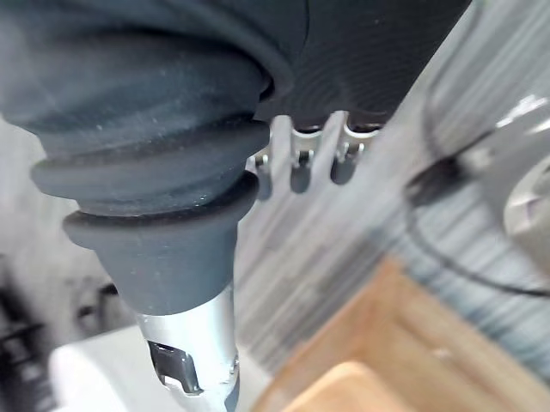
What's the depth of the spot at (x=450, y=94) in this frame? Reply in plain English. The depth is 43.2cm.
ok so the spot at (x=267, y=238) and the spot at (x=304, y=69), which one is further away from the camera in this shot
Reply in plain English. It would be the spot at (x=267, y=238).
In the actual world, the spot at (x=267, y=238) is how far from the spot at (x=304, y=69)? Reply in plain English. It comes to 58.5cm.
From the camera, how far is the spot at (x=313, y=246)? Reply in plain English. It's 59.0cm away.
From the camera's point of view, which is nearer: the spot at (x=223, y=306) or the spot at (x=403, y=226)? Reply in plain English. Going with the spot at (x=223, y=306).
